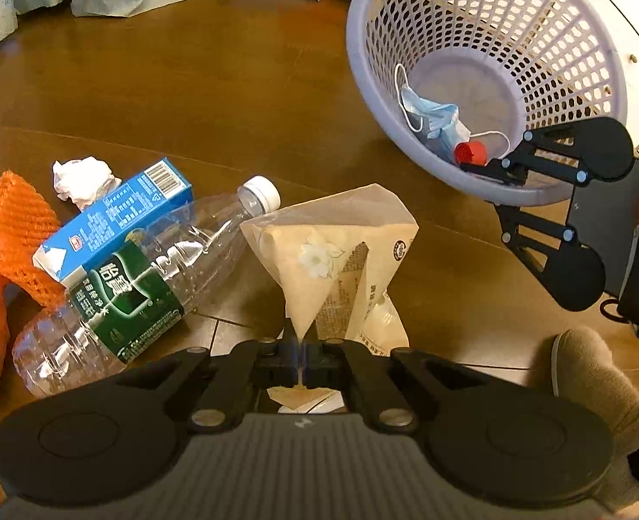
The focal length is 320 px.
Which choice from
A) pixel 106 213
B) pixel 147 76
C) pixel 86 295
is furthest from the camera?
pixel 147 76

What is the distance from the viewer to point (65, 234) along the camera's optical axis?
173 millimetres

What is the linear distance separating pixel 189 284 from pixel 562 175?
0.258 meters

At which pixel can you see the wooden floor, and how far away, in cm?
(182, 95), 32.2 cm

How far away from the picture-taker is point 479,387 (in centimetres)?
6.9

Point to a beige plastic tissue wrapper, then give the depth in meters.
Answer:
[333, 250], 0.149 meters

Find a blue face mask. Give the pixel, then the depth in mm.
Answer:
(431,112), 337 mm

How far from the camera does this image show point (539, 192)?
0.184 meters

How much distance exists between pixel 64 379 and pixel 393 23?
0.387 metres

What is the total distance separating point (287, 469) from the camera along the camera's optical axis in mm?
48

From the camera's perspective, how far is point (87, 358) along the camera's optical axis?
141 mm

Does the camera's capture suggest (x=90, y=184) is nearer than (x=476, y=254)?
Yes

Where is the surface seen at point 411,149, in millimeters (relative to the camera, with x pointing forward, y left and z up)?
(205, -64, 76)

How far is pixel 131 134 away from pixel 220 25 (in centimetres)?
31.1

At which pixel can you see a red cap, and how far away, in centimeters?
[470, 153], 32.1 centimeters

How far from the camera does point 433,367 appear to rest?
0.283 feet

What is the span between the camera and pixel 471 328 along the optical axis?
284mm

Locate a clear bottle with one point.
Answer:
(139, 284)

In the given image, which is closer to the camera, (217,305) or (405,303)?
(217,305)

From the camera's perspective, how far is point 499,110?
33.0 cm

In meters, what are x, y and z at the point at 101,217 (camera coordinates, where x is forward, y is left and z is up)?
(0.187, 0.155, 0.030)

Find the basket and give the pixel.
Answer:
[371,87]

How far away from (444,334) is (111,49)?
1.985ft
